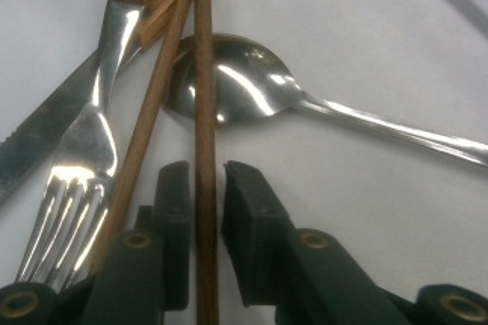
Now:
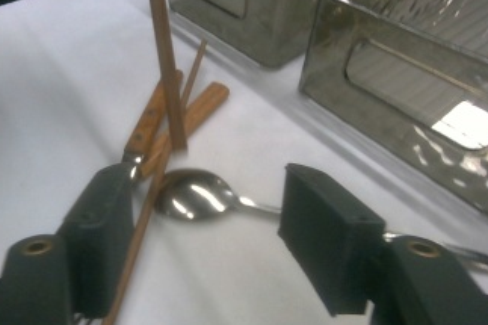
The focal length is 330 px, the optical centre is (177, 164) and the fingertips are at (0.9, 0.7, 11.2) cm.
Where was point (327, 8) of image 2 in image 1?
out of view
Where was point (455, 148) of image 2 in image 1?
out of view
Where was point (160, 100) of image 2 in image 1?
out of view
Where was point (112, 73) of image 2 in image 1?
out of view
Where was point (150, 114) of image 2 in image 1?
out of view
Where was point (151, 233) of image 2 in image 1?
[158, 142]
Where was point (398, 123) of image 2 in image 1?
out of view
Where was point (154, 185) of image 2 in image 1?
[163, 61]
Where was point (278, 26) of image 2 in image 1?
out of view
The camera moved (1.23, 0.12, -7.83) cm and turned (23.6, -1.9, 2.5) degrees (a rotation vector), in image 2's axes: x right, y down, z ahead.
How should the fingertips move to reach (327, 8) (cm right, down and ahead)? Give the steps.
In image 1: out of view, so can't triangulate
Depth ~ 19.2 cm
Right of the camera = (x - centre x) * depth / focal length = (327 - 177) * 19.2 / 330 = 8.7 cm
Down from the camera = (y - centre y) * depth / focal length = (8 - 164) * 19.2 / 330 = -9.1 cm
Offset = (right, down, depth) - fingertips = (8.7, -9.1, 19.2) - (0.9, 0.7, 11.2) = (7.8, -9.8, 8.0) cm
Would closing now pinch that exact spot? no
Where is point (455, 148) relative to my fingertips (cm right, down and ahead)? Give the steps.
In image 1: out of view, so can't triangulate
Depth ~ 17.0 cm
Right of the camera ~ 14.5 cm
Down from the camera ~ -0.8 cm
Offset = (right, down, depth) - fingertips = (14.5, -0.8, 17.0) - (0.9, 0.7, 11.2) = (13.6, -1.5, 5.8) cm
Would closing now pinch that exact spot? no
